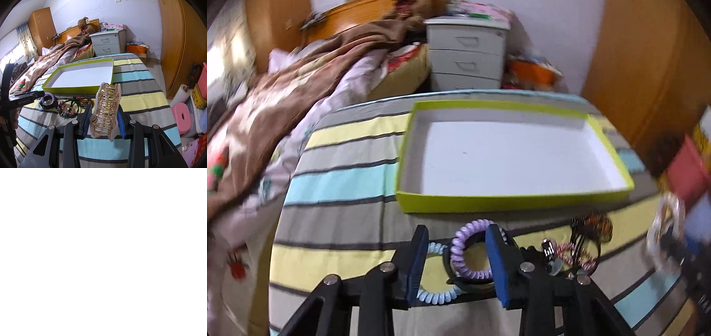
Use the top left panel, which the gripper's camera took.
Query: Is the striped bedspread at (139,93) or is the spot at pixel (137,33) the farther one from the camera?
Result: The spot at pixel (137,33).
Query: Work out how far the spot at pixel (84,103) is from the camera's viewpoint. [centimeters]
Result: 19.5 cm.
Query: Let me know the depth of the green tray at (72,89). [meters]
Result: 0.221 m.
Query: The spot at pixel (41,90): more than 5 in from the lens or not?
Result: Yes.
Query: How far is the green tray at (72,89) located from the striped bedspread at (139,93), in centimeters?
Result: 18.7 cm.
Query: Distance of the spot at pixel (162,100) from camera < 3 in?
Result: No.
